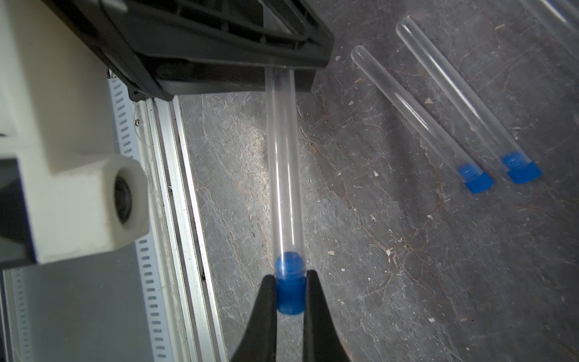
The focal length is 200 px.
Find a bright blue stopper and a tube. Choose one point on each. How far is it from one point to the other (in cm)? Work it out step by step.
Bright blue stopper: pixel (479, 182), depth ≈ 16.3 cm
Tube: pixel (465, 167), depth ≈ 17.4 cm
Difference in the image plane ≈ 1.2 cm
Depth difference = 17.4 - 16.3 = 1.1 cm
Total distance = √(difference in the image plane² + depth difference²) = √(1.2² + 1.1²) = 1.6 cm
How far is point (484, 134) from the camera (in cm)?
17.2
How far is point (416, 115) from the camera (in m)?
0.188
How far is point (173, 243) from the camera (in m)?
0.287
